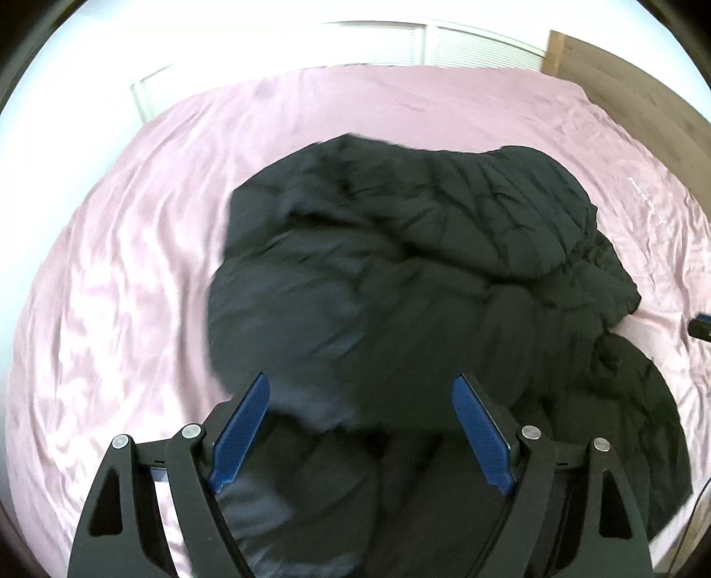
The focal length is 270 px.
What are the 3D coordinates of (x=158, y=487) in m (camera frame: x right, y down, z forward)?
(-0.209, 0.193, 0.176)

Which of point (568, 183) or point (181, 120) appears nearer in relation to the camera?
point (568, 183)

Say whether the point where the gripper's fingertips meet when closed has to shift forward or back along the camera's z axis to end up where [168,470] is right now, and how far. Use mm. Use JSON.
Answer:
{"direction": "back", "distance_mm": 81}

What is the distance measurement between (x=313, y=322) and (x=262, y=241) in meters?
0.106

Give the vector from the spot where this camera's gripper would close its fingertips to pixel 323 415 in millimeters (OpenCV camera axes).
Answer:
(-26, 50, 61)

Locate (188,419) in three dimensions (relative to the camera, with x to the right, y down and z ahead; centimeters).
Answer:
(-17.2, 11.9, 21.8)

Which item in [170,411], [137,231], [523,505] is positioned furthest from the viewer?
[137,231]

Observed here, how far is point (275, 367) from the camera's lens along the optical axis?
0.198 m

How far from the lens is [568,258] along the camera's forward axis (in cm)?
26.5

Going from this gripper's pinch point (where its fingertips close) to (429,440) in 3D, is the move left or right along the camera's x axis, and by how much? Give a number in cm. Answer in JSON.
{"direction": "right", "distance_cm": 5.9}

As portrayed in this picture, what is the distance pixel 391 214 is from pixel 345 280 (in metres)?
0.086

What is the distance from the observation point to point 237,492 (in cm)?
14.7

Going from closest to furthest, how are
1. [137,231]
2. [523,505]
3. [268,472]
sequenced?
[523,505]
[268,472]
[137,231]

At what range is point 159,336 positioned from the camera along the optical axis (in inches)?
10.33

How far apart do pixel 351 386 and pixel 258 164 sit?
0.445 metres

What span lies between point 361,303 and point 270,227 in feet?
0.423

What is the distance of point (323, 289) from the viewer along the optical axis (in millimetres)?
219

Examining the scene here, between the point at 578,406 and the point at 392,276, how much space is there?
0.698 feet

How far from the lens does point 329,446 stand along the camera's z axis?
0.610ft

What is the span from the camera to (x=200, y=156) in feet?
1.575

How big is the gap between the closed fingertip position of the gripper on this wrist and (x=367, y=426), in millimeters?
90

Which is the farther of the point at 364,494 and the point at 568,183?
the point at 568,183

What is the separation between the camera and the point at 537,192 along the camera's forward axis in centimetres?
29.2

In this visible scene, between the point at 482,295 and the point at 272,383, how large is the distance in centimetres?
19.2

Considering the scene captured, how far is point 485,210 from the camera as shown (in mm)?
269

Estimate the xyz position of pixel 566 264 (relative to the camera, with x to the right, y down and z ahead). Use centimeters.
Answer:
(25.4, -4.5, 26.3)

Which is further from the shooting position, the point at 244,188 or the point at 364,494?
the point at 244,188
